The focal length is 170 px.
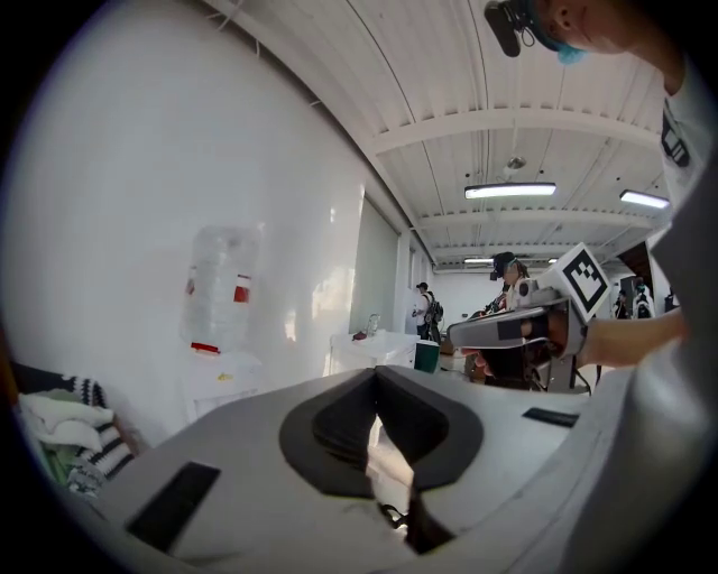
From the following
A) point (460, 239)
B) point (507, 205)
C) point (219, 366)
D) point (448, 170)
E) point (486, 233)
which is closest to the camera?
point (219, 366)

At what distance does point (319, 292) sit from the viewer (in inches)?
48.57

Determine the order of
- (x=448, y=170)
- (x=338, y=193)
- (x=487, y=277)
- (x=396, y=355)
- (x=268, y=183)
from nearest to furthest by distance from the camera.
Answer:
(x=268, y=183) < (x=396, y=355) < (x=338, y=193) < (x=448, y=170) < (x=487, y=277)

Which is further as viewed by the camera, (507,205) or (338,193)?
(507,205)

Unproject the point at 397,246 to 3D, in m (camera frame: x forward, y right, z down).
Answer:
(3.305, 0.591, -0.705)

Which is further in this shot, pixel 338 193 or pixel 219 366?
pixel 338 193

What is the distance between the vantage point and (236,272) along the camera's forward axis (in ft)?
1.66

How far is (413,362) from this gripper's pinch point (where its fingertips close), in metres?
2.00

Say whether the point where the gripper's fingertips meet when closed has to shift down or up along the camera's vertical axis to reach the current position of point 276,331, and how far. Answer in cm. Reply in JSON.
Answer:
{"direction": "down", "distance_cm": 24.5}

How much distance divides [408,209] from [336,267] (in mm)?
1956

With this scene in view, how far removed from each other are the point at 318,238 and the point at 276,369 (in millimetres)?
942

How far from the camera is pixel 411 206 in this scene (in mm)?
2814

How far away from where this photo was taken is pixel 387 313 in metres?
2.76

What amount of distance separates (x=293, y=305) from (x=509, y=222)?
11.960ft

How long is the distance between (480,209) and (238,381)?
361.7cm

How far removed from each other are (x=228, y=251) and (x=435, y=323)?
11.785ft

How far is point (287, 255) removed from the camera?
99.8cm

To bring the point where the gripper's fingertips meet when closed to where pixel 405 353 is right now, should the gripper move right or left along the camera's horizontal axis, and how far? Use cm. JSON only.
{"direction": "right", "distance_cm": 35.6}

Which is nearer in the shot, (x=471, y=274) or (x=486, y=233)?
(x=486, y=233)

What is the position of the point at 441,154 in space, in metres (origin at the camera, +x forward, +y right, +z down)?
(1.633, 0.867, -1.510)

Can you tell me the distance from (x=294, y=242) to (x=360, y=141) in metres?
1.27

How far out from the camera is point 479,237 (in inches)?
139.14

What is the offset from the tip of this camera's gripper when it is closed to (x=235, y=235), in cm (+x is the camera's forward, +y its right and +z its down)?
(40.8, -49.8, -22.1)

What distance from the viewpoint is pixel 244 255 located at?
0.55 m

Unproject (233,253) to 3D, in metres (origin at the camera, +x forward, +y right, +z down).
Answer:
(0.511, -0.481, -0.098)

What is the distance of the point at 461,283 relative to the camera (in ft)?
15.40

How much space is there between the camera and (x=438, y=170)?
191.9 centimetres
